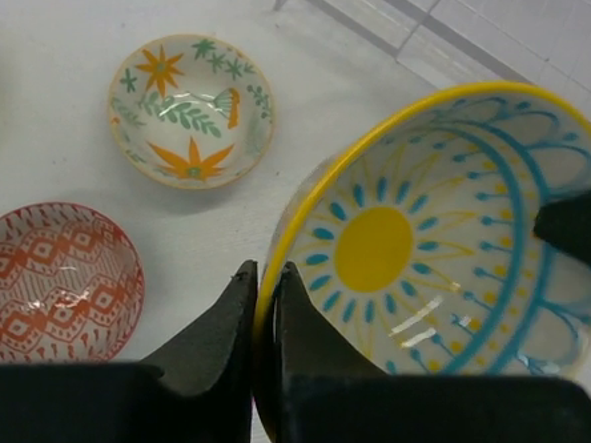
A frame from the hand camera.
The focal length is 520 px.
Assess if point 465,250 is at a larger distance from the camera than point 33,343.
No.
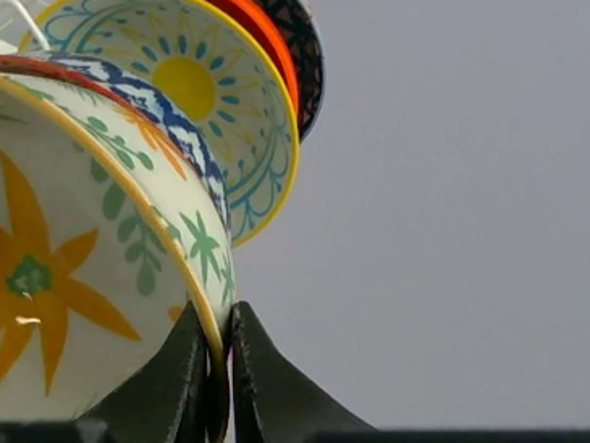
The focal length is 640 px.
Assess if point 256,272 is at a larger distance from the camera than point 569,198.
Yes.
